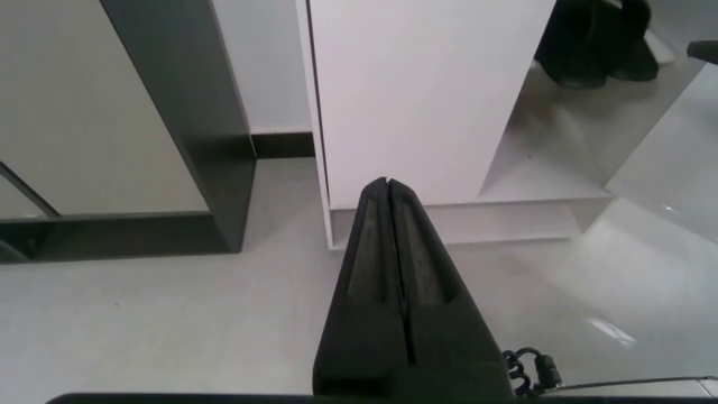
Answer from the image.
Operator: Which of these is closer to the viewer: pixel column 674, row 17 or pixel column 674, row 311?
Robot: pixel column 674, row 17
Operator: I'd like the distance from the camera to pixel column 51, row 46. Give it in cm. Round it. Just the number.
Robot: 33
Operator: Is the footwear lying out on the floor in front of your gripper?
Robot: No, the footwear is inside the open cabinet at the upper right.
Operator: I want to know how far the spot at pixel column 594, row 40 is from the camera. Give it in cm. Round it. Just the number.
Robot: 42
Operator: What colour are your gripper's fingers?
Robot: Black
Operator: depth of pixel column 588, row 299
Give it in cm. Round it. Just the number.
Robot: 58
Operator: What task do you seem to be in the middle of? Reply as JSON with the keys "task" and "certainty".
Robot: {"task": "possibly putting shoes into or taking them out of an open cabinet", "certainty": "low"}
